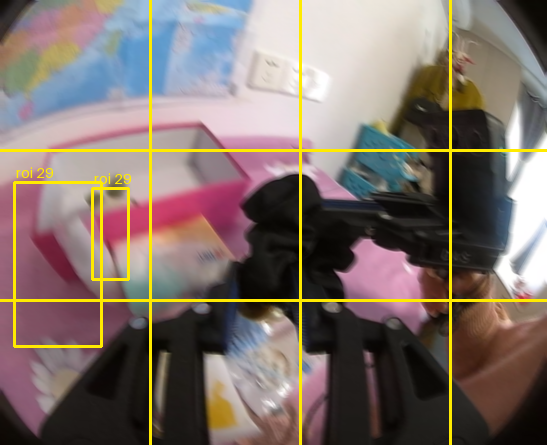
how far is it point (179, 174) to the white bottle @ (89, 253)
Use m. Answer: 0.260 m
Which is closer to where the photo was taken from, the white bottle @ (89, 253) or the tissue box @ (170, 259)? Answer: the white bottle
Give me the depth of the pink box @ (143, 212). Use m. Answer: 0.192 m
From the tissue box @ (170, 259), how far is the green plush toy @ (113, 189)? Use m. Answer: 0.127 m
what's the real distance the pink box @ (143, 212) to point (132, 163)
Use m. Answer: 0.179 m
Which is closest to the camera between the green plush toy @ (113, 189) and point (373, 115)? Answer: the green plush toy @ (113, 189)
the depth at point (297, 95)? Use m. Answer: 0.477 m
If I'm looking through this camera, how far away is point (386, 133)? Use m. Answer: 0.711 m
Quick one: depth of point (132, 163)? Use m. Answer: 0.306 m
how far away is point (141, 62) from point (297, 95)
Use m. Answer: 0.381 m
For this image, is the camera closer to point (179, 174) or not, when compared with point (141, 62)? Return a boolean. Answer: false
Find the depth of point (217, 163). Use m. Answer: 0.326 m
